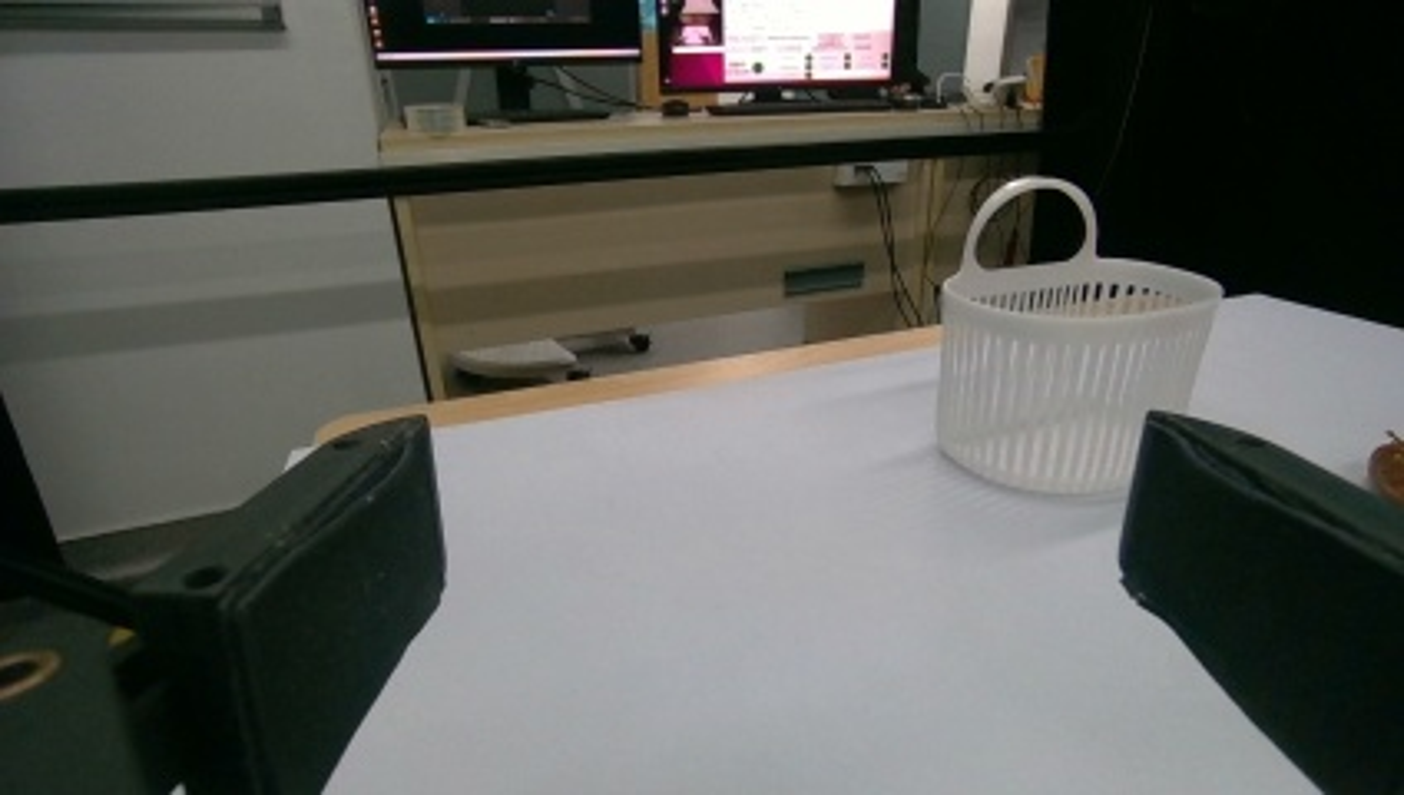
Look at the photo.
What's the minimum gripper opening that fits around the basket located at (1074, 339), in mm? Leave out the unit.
128
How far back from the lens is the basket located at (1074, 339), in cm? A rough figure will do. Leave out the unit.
31
